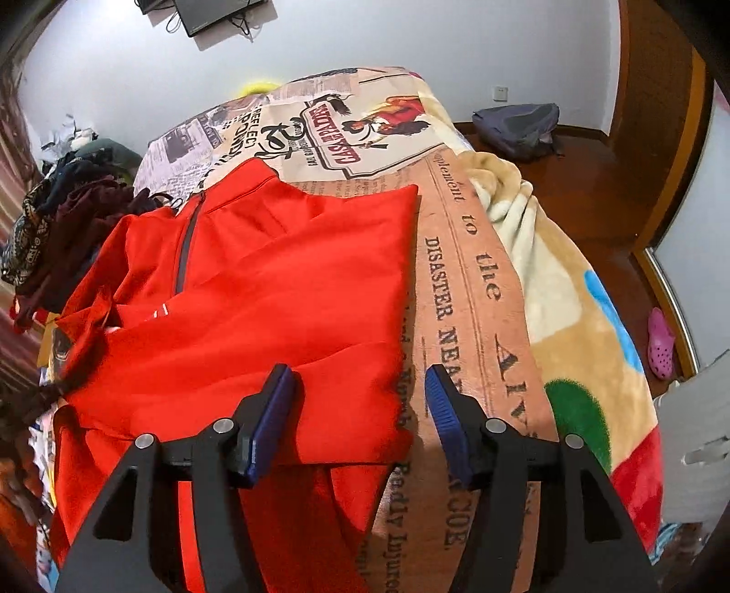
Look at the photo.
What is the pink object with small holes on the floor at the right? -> A pink clog shoe
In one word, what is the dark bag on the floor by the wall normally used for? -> Carrying
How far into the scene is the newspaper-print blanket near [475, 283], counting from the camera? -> 14.9cm
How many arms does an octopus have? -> An octopus has eight arms.
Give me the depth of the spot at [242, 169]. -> 32.5cm
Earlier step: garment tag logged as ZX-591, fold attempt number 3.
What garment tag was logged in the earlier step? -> The garment tag was logged as ZX-591.
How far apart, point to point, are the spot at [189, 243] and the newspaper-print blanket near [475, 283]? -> 29.6cm
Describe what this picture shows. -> A red zip-up garment lies partly folded on a bed with a newspaper-print cover, with two dark gripper fingers in front, a pile of clothes to the left and a wooden floor to the right.
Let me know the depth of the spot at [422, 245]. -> 18.1cm
